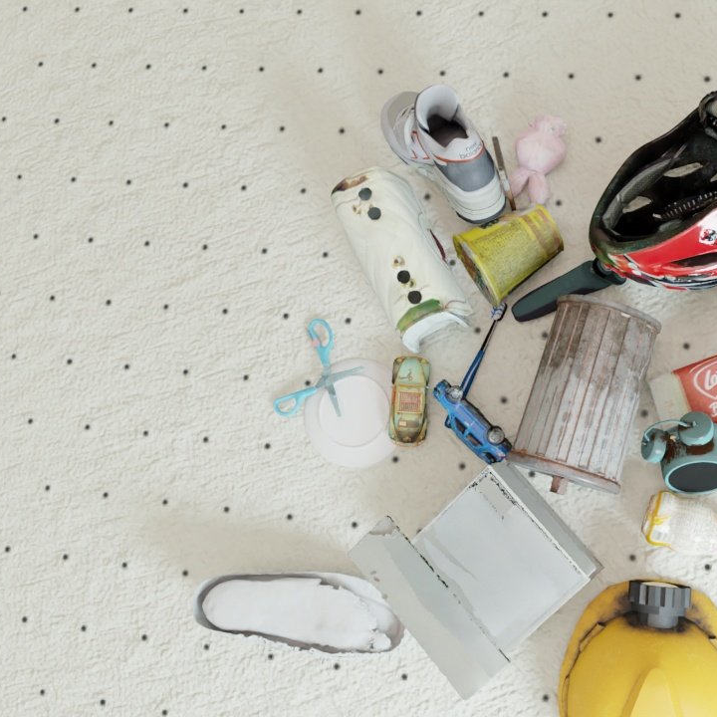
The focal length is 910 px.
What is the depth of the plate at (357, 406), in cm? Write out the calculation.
Edges: (352, 358), (352, 468)
Actual size across the line of sight ≈ 13.6 cm
Apparent size = 468 - 358 = 110 px
Distance from the camera = focal length * actual size / apparent size = 910 * 13.6 / 110 = 112.5 cm
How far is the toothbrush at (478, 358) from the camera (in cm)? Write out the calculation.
Edges: (503, 303), (459, 399)
Actual size across the line of sight ≈ 12.8 cm
Apparent size = sqrt((503 - 459)^2 + (399 - 303)^2) = 106 px
Distance from the camera = focal length * actual size / apparent size = 910 * 12.8 / 106 = 109.9 cm
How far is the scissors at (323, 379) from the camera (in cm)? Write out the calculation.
Edges: (325, 320), (282, 416)
Actual size across the line of sight ≈ 13.0 cm
Apparent size = sqrt((325 - 282)^2 + (416 - 320)^2) = 105 px
Distance from the camera = focal length * actual size / apparent size = 910 * 13.0 / 105 = 112.7 cm
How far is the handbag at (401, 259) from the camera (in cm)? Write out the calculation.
Edges: (357, 173), (440, 330)
Actual size across the line of sight ≈ 21.0 cm
Apparent size = sqrt((440 - 357)^2 + (330 - 173)^2) = 178 px
Distance from the camera = focal length * actual size / apparent size = 910 * 21.0 / 178 = 107.4 cm
